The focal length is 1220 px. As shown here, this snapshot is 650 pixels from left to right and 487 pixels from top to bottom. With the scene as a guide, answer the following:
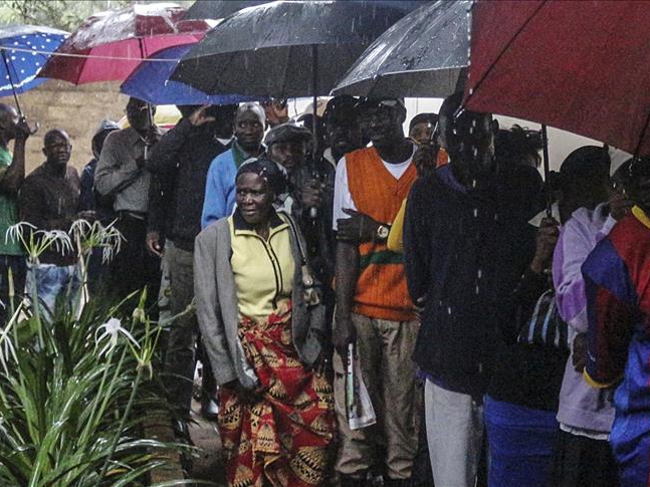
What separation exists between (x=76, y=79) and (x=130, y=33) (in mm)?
1539

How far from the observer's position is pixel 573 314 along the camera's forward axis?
3963mm

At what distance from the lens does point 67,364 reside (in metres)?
5.68

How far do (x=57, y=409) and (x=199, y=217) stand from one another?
8.59 feet

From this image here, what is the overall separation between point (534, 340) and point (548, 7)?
1.96m

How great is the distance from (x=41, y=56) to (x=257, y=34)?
4.27 m

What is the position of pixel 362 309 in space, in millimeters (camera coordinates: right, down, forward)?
(182, 326, 5985)

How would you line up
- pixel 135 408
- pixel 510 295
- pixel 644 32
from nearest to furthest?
pixel 644 32 < pixel 510 295 < pixel 135 408

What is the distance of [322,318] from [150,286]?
2.72 meters

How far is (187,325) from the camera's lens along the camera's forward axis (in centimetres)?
731

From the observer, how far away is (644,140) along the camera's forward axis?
2.88 m

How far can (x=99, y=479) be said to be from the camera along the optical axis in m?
4.22

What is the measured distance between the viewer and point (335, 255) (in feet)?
19.9

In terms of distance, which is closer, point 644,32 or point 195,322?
point 644,32

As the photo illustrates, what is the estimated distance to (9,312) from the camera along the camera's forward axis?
5728 mm

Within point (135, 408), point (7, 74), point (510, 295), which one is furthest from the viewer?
point (7, 74)

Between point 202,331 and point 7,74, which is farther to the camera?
point 7,74

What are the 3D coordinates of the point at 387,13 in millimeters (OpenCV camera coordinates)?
(306, -1129, 5987)

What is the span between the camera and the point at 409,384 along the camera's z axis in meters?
5.99

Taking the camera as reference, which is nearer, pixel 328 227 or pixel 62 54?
pixel 328 227

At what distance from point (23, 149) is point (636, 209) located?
581 centimetres

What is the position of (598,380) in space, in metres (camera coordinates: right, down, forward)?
(0.83, 0.42, 3.72)

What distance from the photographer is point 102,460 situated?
15.5ft
